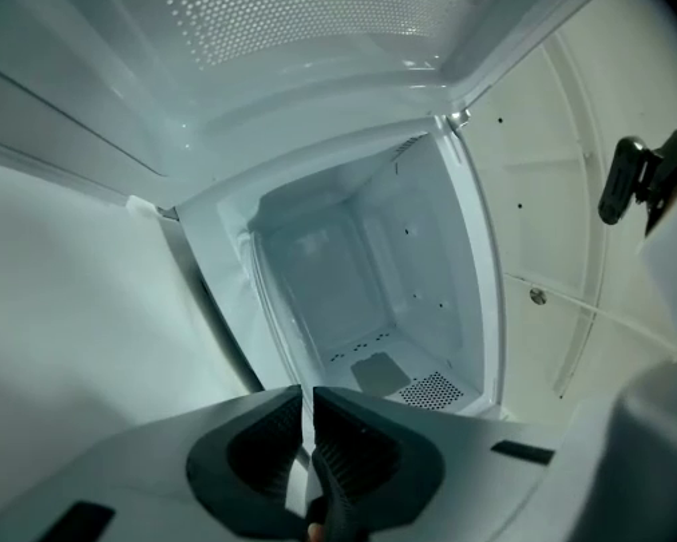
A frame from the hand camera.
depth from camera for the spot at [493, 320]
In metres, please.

Its depth is about 0.171 metres.

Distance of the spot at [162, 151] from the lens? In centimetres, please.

Looks like 5.7 centimetres.

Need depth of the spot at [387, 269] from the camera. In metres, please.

The depth is 0.371 metres.

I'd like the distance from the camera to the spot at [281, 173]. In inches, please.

4.7 inches from the camera.

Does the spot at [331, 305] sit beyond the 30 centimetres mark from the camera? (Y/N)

Y

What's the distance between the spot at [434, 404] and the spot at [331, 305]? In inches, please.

Roughly 9.5 inches in a straight line.

